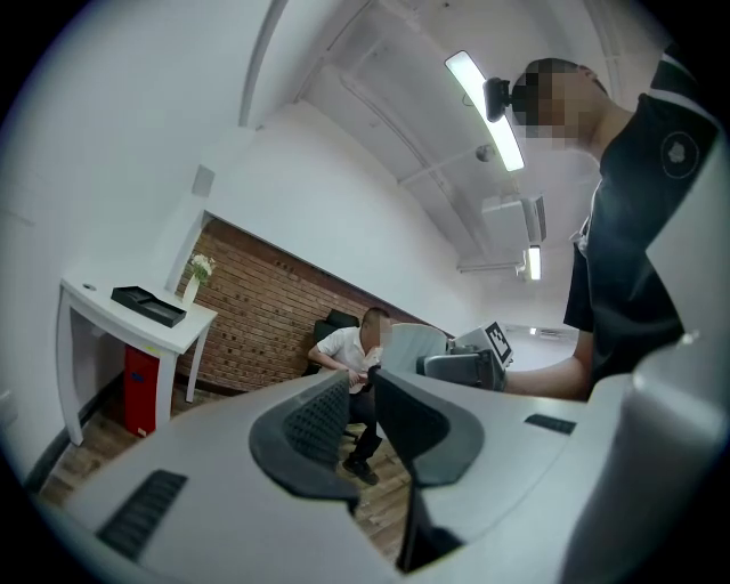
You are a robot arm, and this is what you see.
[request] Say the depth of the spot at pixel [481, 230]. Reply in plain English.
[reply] Roughly 251cm from the viewpoint.
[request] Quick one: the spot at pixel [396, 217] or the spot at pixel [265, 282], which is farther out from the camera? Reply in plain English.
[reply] That's the spot at pixel [396, 217].
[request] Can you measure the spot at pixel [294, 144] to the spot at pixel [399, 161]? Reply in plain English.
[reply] Straight line: 124cm.
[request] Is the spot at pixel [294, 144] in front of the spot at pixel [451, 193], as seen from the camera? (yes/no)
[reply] yes
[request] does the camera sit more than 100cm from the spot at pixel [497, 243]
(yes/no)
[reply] yes
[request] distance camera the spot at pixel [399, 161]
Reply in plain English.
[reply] Approximately 183cm.
